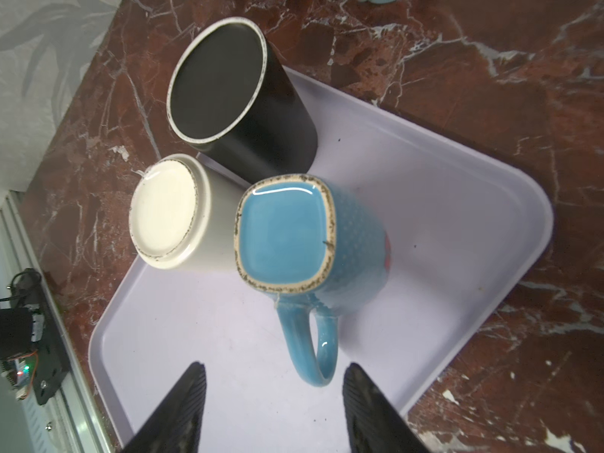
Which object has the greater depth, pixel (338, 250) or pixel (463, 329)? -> Pixel (463, 329)
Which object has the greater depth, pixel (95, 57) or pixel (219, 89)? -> Pixel (95, 57)
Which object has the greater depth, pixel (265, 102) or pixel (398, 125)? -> Pixel (398, 125)
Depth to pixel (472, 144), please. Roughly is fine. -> 8 inches
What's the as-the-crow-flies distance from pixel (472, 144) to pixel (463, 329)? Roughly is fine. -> 5 inches
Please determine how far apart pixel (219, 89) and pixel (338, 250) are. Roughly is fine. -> 5 inches
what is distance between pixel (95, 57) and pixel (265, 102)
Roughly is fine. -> 19 inches
